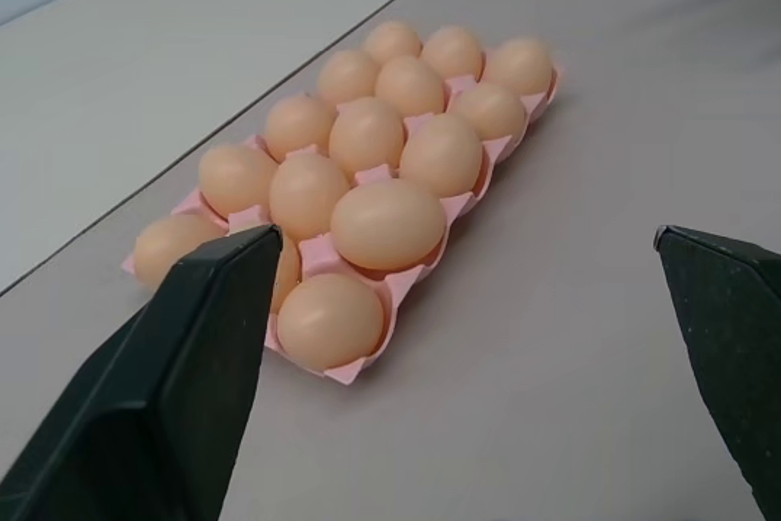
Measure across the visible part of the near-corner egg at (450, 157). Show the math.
Actual size ≈ 3.6 cm
Edge pixels: (410, 137), (480, 172)
Size in the image = √((480 - 410)² + (172 - 137)²) = 78 px
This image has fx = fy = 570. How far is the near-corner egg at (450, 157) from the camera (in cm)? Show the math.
Distance = focal length · actual size / size in the image = 570 · 3.6 / 78 = 26.3 cm
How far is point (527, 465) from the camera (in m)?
0.197
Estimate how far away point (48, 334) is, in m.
0.273
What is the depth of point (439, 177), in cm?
25.8
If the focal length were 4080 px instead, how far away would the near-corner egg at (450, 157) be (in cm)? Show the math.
Distance = focal length · actual size / size in the image = 4080 · 3.6 / 78 = 188.3 cm
